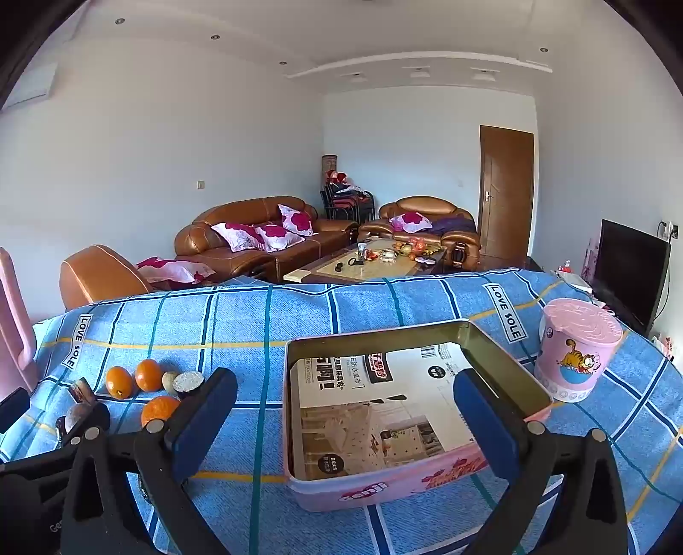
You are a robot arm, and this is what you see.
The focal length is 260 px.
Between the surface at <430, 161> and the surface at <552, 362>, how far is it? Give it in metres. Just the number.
4.116
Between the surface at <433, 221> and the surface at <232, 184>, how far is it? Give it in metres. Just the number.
2.558
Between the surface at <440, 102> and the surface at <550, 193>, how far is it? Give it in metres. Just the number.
2.165
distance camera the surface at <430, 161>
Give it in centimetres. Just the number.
354.7
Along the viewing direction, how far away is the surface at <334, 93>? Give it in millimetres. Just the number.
3621
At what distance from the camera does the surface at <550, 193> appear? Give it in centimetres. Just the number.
255.7
